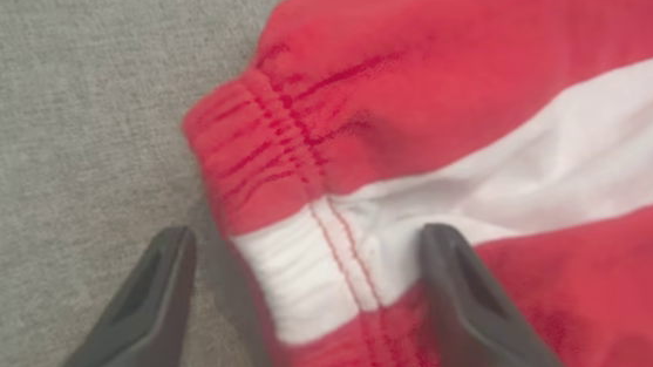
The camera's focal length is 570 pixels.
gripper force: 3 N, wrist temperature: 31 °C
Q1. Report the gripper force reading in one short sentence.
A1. The gripper force reads 3 N.

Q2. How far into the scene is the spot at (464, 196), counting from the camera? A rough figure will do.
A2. Roughly 12 cm from the viewpoint.

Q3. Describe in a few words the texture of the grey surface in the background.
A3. Fine, woven-looking texture

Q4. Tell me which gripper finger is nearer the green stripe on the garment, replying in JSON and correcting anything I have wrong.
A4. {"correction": "The stripe on the garment is white, not green.", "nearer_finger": "right"}

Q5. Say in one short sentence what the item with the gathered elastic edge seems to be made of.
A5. It seems to be made of soft woven fabric.

